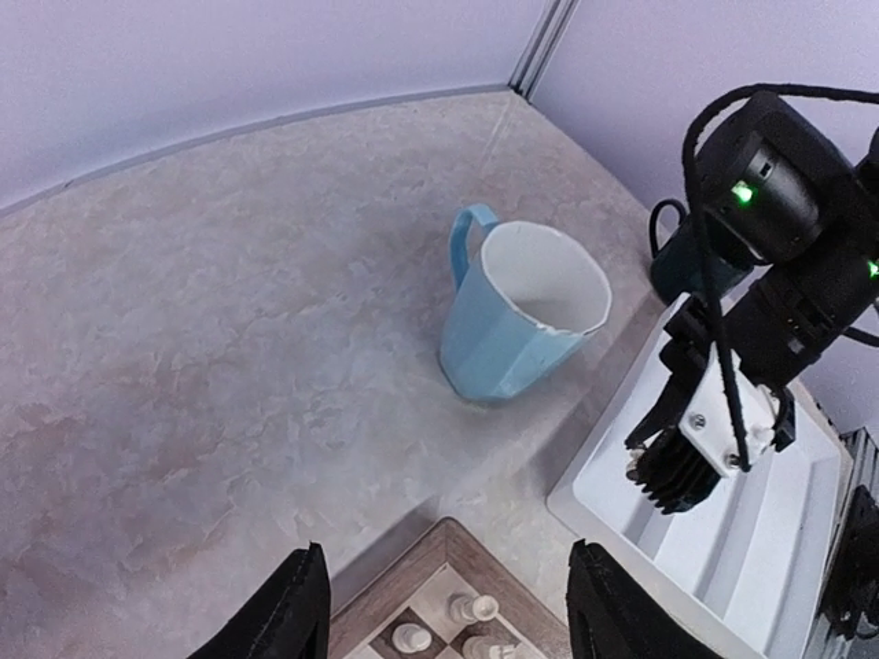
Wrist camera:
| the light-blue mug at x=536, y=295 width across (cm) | 9 |
